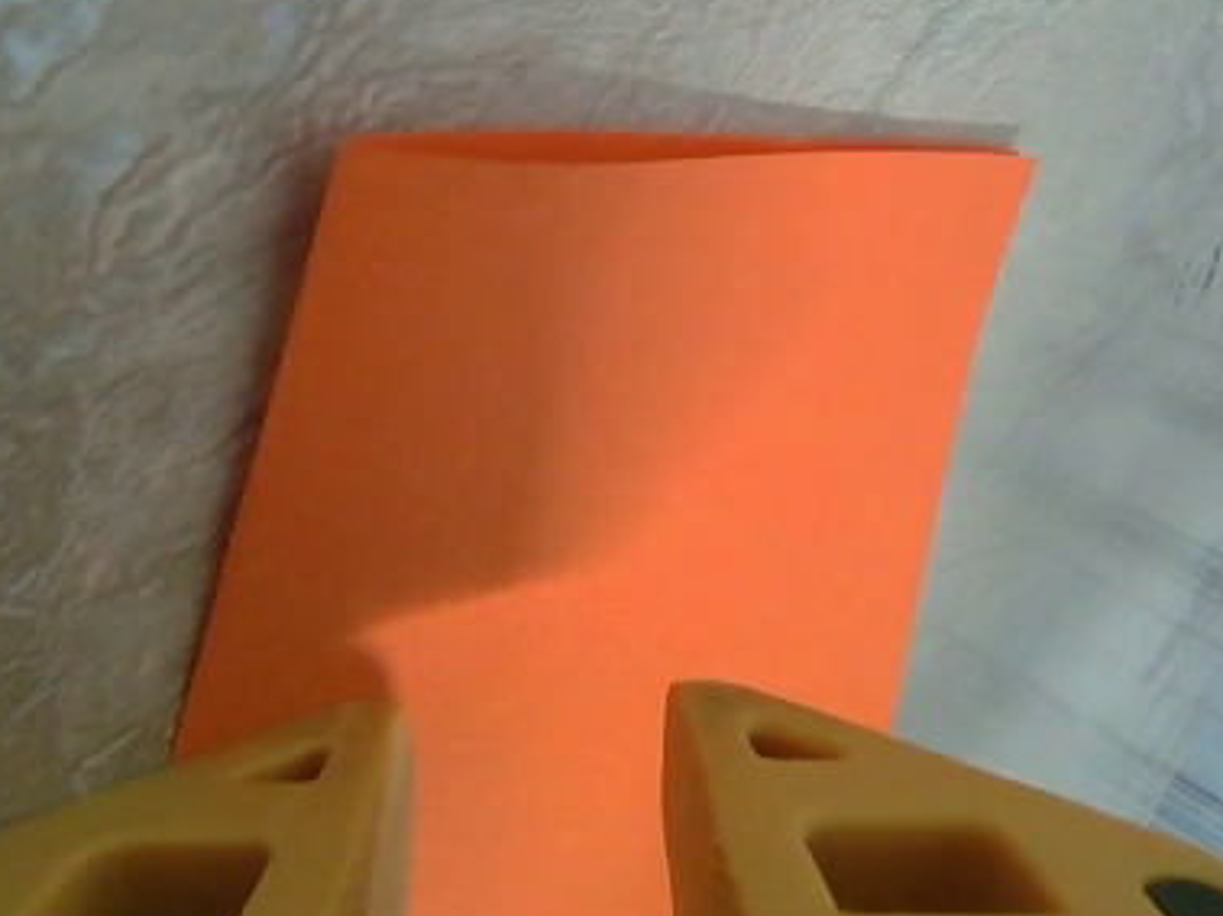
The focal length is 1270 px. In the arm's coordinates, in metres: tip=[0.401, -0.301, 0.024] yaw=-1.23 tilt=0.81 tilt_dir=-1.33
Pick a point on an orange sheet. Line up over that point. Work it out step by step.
Orange sheet: pixel (609, 425)
Spot straight below the gripper: (471, 698)
Error right in the picture: about 0.014 m
Error up in the picture: about 0.019 m
Picture right, in the arm's axes = (cos(yaw), sin(yaw)) = (cos(-1.23), sin(-1.23)) = (0.334, -0.942)
Picture up, in the arm's axes = (-sin(yaw), cos(yaw)) = (0.942, 0.334)
Move = error right * picture right + error up * picture up = 0.014 * (0.334, -0.942) + 0.019 * (0.942, 0.334) = (0.023, -0.007) m
Goal = tip + move = (0.401, -0.301) + (0.023, -0.007) = (0.424, -0.308) m
Distance to move = sqrt(0.023^2 + (-0.007)^2) = 0.024 m
Lined up before moving (within 0.02 m)? 0.024 >= 0.02, so no
